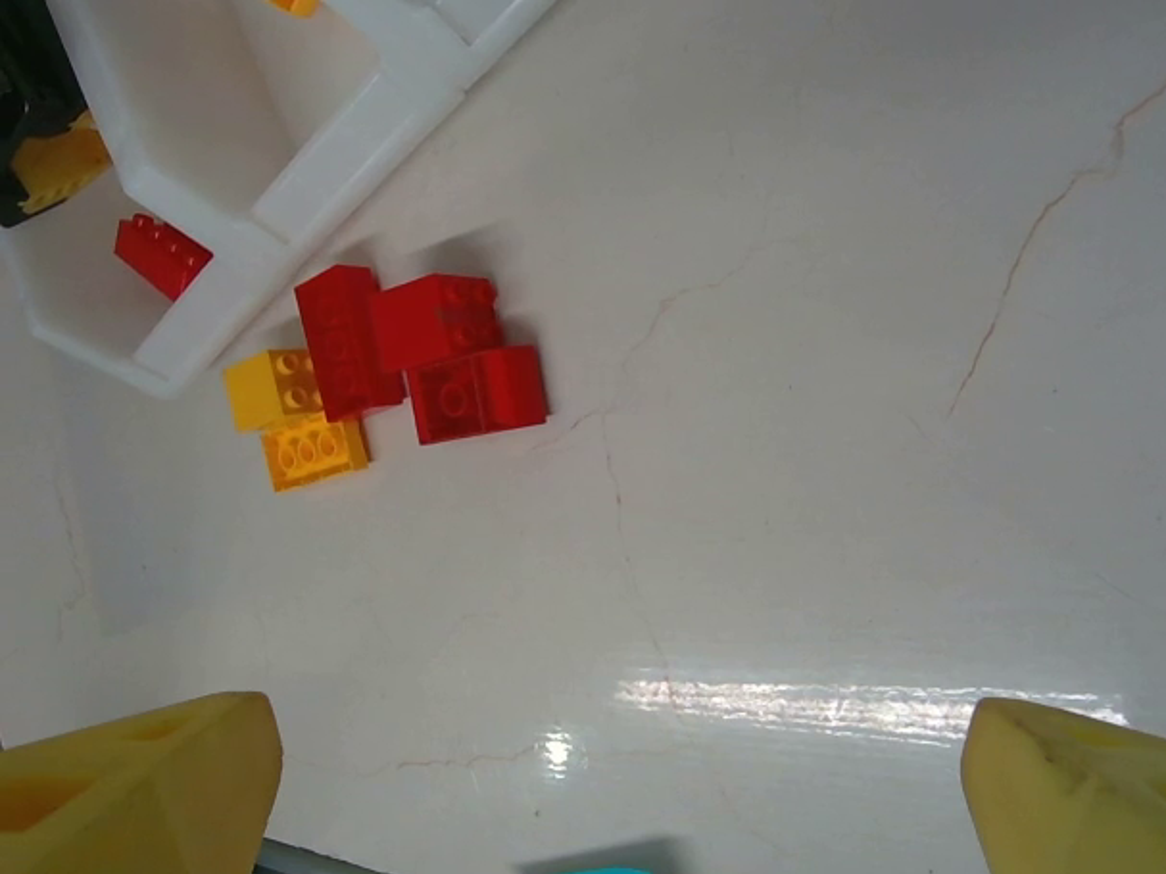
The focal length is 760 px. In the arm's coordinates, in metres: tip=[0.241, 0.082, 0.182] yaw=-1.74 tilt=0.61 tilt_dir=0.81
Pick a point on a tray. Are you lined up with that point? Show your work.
Tray: at (191, 327)
Going straight down, the gripper lands at: (889, 504)
Gap right in the image ≈ -0.318 m
Gap up in the image ≈ 0.059 m
Image right, in the arm's axes = (cos(yaw), sin(yaw)) = (cos(-1.74), sin(-1.74)) = (-0.168, -0.986)
Image up, in the arm's axes = (-sin(yaw), cos(yaw)) = (0.986, -0.168)
Move = gap right * image right + gap up * image up = -0.318 * (-0.168, -0.986) + 0.059 * (0.986, -0.168) = (0.112, 0.304) m
New position = tip + move = (0.241, 0.082) + (0.112, 0.304) = (0.353, 0.386) m
Length of the move = sqrt(0.112^2 + 0.304^2) = 0.324 m
Lined up (within 0.02 m)? 0.324 >= 0.02, so no
